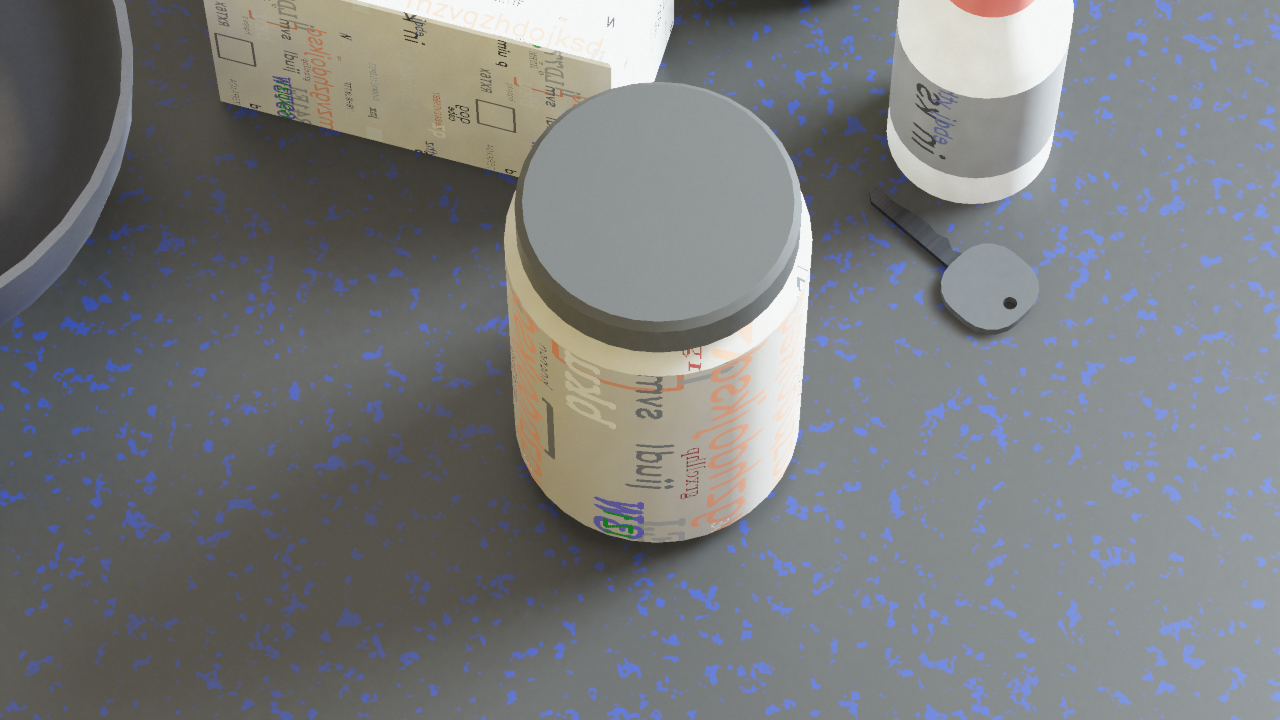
How far is the key located at 971,273 from where the picture was taken in centimeters? No need to be exact. Use a full sentence.
The depth at the key located at 971,273 is 122 cm.
The jar located at 657,310 is how far from the camera in centimeters? No need to be exact. Use a full sentence.
The photo places the jar located at 657,310 at a depth of 107 cm.
What distance is there between the jar located at 657,310 and the point at 635,44 in centimeters? No need to be exact. Use a full sentence.
The point at 635,44 lies at a distance from the jar located at 657,310 of about 15 cm.
Need depth of the point at 1012,182 from the camera. (Unit: centimeters) No need to be exact. Use a full sentence.
In camera coordinates, the point at 1012,182 has a depth of 122 cm.
Work out how far the point at 1021,158 is from the camera's viewpoint. (Unit: centimeters) No need to be exact. Use a full sentence.
The camera is separated from the point at 1021,158 by 121 cm.
Next, the distance between the point at 1021,158 and the point at 529,442. (Unit: centimeters) No need to be exact. Use a full sentence.
Taking depth into account, the point at 1021,158 and the point at 529,442 are 17 cm apart.
